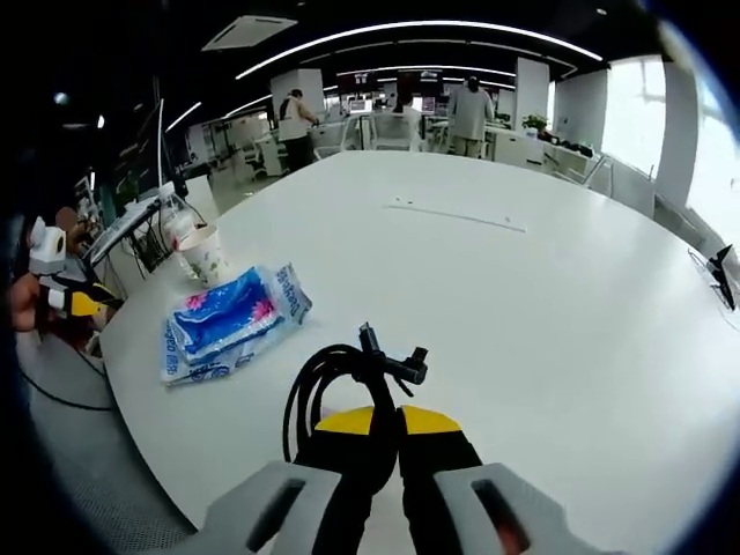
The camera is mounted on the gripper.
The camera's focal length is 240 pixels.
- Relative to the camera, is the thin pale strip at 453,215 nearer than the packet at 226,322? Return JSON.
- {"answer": false}
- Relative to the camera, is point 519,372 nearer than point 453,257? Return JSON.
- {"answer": true}
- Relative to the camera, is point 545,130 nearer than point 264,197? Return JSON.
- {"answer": false}
